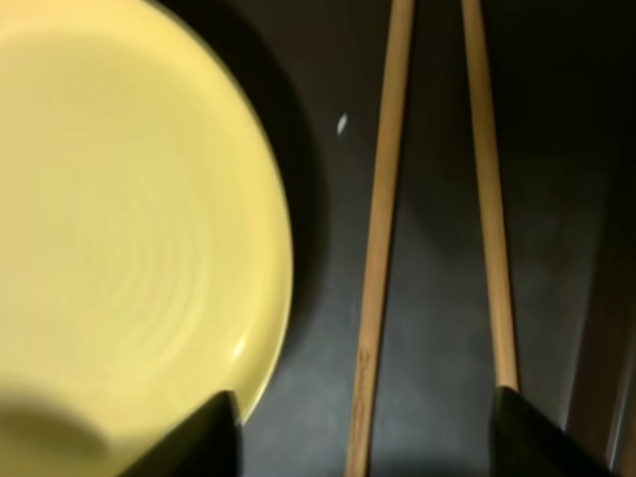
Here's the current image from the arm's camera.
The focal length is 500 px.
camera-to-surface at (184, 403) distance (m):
0.194
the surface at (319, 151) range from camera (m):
0.173
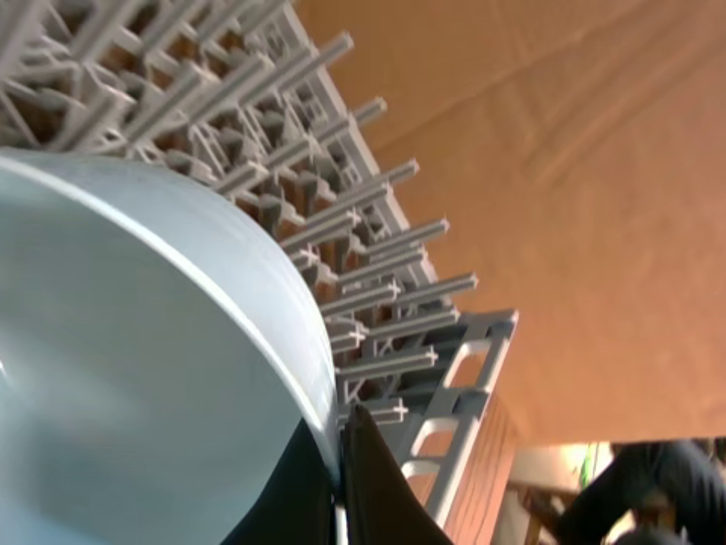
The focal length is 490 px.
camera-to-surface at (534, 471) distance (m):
2.242
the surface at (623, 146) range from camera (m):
0.414
